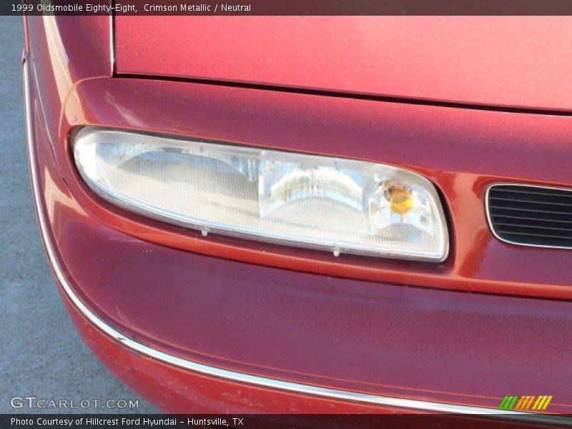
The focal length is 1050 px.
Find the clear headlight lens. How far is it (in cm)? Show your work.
Pixel: (268, 193)
Opposite edges: (76, 159), (445, 224)
Size in pixels = sqrt((445 - 76)^2 + (224 - 159)^2) = 375 px
True size ≈ 47.0 cm
Depth = focal length * true size / size in pixels = 1050 * 47.0 / 375 = 131.6 cm
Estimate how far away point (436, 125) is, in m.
1.253
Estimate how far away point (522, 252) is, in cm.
130.3
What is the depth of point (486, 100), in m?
1.267
